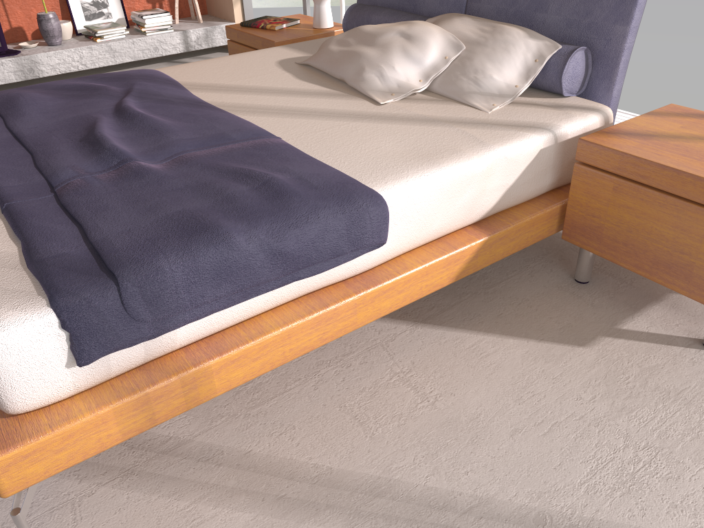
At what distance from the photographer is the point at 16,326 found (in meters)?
1.28

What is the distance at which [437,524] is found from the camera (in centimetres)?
146

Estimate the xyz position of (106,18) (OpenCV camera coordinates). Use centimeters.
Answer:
(-213, -213, 529)

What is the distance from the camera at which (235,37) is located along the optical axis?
3.80 m

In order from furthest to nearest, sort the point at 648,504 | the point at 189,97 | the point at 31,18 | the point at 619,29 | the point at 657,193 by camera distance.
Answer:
the point at 31,18 → the point at 189,97 → the point at 619,29 → the point at 657,193 → the point at 648,504

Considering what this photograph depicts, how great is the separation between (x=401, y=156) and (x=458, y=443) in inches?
34.8

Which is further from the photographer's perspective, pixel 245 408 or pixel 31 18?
pixel 31 18

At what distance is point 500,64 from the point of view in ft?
7.78

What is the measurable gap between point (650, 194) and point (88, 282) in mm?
1621

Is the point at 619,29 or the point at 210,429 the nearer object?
the point at 210,429

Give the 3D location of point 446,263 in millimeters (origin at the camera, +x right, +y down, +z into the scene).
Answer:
(300, -1, 1935)

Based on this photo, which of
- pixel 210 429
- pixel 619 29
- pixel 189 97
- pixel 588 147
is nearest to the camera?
pixel 210 429

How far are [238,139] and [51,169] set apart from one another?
58 cm

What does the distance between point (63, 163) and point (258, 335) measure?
33.3 inches

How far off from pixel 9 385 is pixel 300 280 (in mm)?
730

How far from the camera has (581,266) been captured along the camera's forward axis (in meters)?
2.26

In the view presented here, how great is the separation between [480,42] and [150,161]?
1.41 m

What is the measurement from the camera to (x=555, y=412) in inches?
69.0

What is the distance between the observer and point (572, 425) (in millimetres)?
1708

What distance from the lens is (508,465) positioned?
160 centimetres

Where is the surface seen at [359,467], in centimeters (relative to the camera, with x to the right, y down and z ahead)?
(2, 54, 161)

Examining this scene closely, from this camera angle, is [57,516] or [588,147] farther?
[588,147]

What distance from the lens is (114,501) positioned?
1544mm
